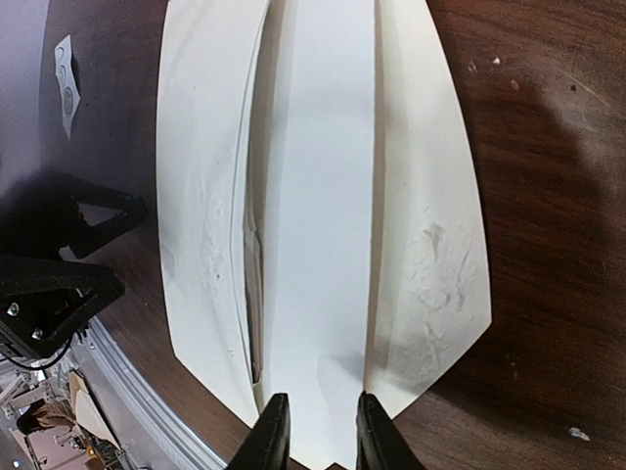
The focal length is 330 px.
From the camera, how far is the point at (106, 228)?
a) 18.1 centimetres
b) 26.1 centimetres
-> a
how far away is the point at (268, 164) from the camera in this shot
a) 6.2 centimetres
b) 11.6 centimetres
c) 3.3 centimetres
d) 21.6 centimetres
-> b
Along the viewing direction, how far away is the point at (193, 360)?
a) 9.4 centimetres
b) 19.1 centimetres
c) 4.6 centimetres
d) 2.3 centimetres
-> b
